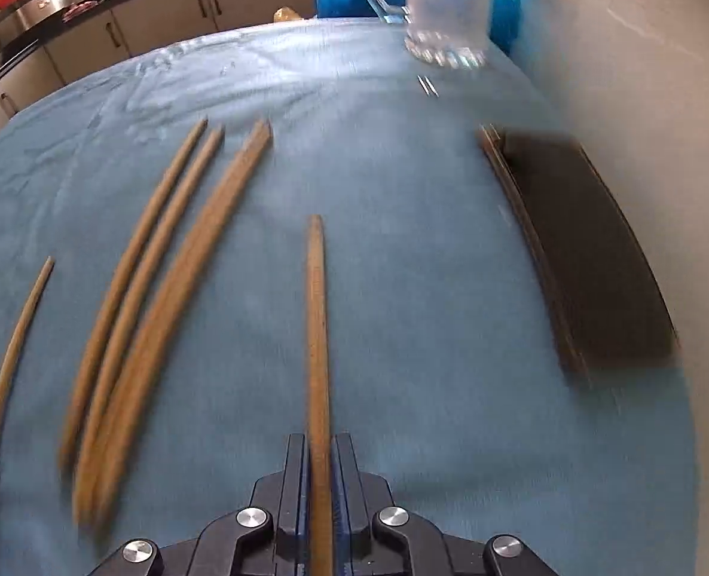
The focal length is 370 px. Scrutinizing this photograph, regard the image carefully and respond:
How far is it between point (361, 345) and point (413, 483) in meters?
0.06

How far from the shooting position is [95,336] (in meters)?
0.14

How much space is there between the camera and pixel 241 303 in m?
0.15

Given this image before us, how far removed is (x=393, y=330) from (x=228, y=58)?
0.33 meters

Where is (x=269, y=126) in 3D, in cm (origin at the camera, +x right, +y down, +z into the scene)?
(-5.2, -10.8, 22.2)

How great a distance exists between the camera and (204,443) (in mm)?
119

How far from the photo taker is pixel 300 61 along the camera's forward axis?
28.6cm

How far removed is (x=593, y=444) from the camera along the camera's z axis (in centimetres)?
11.8

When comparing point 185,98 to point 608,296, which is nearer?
point 608,296

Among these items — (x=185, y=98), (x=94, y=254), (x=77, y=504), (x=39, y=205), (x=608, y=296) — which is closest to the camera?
(x=77, y=504)

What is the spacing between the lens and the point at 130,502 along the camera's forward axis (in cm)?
10.3

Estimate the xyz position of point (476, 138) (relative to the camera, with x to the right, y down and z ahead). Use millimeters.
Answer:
(81, -100, 219)

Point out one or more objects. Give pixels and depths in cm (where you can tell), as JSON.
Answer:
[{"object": "clear glass mug", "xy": [446, 4]}, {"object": "dark flat tray", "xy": [589, 260], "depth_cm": 15.8}]

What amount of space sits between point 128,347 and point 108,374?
0.02 metres

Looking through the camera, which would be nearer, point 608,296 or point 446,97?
point 608,296

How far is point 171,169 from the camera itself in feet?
0.66

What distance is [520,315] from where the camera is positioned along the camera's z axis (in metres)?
0.15

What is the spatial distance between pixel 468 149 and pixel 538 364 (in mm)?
139
